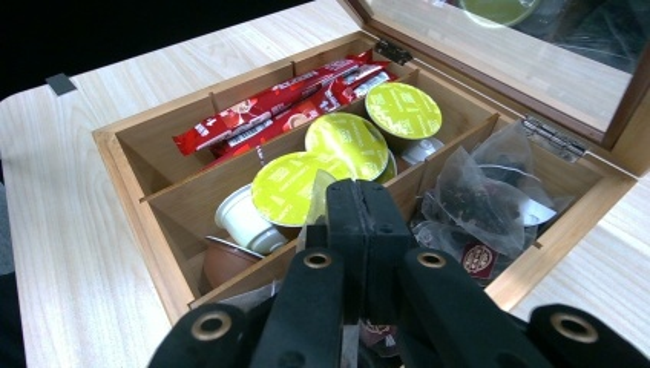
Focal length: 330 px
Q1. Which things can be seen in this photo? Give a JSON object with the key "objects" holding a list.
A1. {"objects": ["wooden box with compartments", "red stick packets", "capsules with yellow-green lids", "white capsule", "brown capsule", "clear pouches with tea bags", "black gripper", "light wood table"]}

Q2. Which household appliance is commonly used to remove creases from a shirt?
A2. An iron

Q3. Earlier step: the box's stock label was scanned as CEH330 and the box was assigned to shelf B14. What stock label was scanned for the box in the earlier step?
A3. CEH330

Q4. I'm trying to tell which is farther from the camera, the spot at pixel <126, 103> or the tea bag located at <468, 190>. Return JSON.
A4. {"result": "spot at pixel <126, 103>"}

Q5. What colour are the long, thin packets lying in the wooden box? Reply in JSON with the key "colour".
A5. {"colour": "red"}

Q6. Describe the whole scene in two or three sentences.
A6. An open wooden box with compartments and a see-through lid sits on a light wood-grain table. Inside are red stick packets, several drink capsules and some translucent tea bags. A black gripper reaches in from the bottom of the view.

